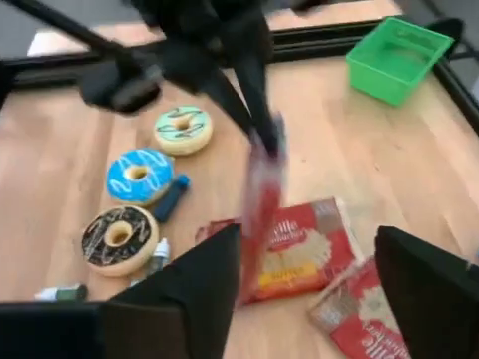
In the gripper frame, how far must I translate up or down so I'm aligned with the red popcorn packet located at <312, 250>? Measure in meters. down by 0.142m
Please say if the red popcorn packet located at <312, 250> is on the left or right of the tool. right
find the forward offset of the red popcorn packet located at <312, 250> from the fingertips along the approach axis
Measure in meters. about 0.211m
